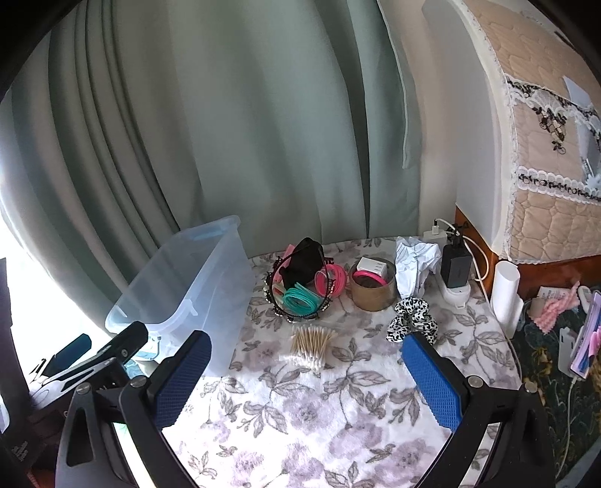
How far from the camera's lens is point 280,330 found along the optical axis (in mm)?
406

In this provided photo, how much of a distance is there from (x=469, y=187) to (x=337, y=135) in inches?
10.63

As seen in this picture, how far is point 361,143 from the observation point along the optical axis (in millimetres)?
389

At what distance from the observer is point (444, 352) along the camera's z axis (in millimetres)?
279

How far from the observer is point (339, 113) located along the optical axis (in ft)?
1.125

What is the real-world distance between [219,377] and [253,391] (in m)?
0.075

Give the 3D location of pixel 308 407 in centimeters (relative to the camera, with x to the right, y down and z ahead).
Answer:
(0.9, 20.2, 27.7)

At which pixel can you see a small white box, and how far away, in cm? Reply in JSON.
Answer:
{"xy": [371, 266], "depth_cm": 37.6}

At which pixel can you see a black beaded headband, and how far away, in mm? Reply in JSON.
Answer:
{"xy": [294, 318], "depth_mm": 415}

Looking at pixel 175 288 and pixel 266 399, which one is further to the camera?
pixel 175 288

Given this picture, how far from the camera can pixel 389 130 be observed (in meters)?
0.354

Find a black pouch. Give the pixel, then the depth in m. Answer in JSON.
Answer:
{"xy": [304, 260], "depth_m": 0.424}

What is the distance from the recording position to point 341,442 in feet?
0.739

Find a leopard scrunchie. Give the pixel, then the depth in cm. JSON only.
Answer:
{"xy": [411, 319], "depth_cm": 31.4}

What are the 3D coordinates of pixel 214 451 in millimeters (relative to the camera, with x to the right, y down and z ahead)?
(-131, 279, 238)

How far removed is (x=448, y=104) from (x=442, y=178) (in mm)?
176

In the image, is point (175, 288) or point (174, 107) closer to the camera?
point (174, 107)

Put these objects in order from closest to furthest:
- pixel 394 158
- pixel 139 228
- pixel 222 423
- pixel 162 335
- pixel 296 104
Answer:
pixel 162 335
pixel 222 423
pixel 296 104
pixel 394 158
pixel 139 228

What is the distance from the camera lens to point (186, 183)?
18.96 inches

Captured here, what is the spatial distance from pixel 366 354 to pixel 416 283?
0.133 metres

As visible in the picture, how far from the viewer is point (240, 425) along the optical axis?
0.890ft
